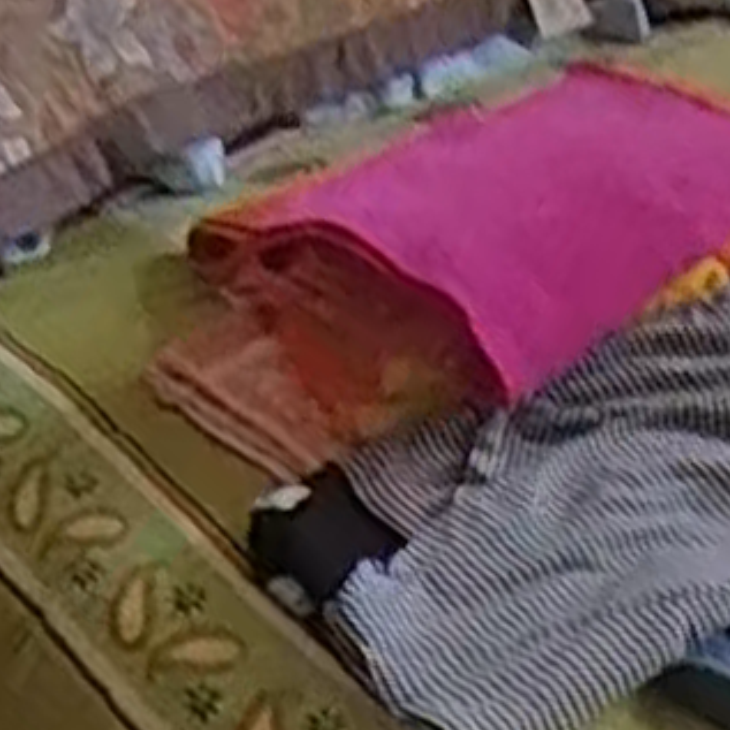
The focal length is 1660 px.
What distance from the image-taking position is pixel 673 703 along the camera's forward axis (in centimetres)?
64.2

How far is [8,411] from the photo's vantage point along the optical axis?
0.821 meters

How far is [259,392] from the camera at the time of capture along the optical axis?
82.7 cm

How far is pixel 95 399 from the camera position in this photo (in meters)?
0.823

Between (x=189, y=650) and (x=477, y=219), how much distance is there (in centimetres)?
24.6

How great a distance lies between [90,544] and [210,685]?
102mm

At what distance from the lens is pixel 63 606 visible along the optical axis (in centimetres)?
74.1

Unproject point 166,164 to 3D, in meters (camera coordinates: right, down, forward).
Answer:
(-0.117, -0.118, 0.987)

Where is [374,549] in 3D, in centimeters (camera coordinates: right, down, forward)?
(0.4, 8.0, 71.4)

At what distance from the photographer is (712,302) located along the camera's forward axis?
82.7cm

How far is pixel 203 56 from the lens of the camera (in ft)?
3.308

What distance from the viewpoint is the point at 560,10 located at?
1220 mm

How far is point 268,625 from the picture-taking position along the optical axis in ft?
2.295

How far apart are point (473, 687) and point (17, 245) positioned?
0.404m

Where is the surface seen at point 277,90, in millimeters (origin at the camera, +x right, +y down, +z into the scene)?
(-56, -173, 1067)

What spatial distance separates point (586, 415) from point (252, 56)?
14.75 inches

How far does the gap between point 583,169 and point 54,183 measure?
0.302 meters
